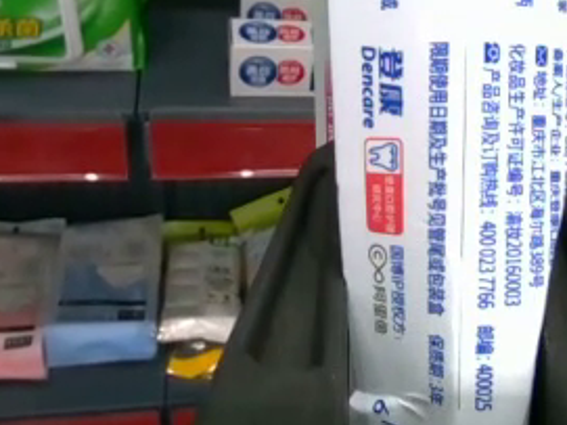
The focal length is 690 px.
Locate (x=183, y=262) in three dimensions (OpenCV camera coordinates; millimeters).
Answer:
(-125, 63, 892)

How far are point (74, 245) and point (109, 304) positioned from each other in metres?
0.105

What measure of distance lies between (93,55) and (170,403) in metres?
0.446

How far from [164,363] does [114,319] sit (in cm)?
7.7

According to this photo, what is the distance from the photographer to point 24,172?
49.3 cm

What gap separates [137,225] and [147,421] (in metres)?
0.252

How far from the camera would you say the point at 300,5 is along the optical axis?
535mm

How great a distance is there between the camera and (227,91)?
512 mm

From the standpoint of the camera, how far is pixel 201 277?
873mm

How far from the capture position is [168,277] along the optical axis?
871mm

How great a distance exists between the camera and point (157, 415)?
80.3cm

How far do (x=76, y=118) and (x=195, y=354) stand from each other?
418mm

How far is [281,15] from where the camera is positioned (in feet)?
1.780

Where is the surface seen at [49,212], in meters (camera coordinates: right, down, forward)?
(-0.305, -0.001, 0.944)

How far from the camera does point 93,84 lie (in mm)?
509

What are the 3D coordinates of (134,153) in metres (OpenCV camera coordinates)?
(-0.104, -0.041, 0.501)

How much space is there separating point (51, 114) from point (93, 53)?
0.176 feet

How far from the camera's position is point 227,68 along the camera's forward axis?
0.533 metres
